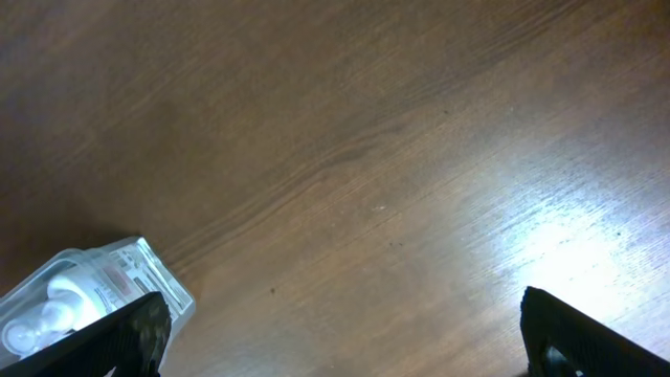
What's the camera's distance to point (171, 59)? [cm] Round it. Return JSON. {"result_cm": 36}
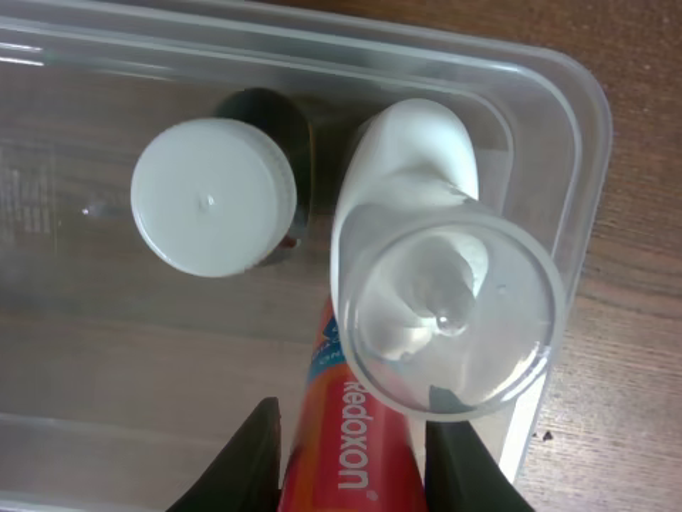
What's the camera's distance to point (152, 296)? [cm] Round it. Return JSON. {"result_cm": 21}
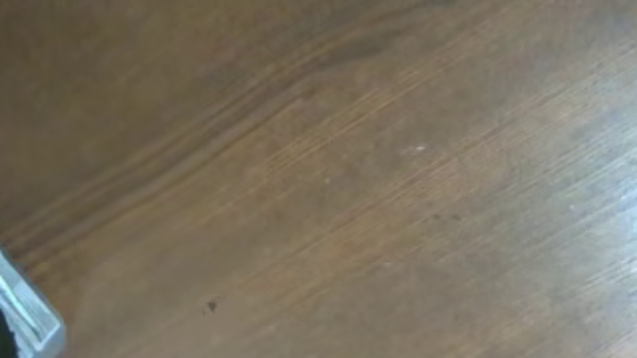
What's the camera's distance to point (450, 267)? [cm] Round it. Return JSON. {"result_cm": 38}
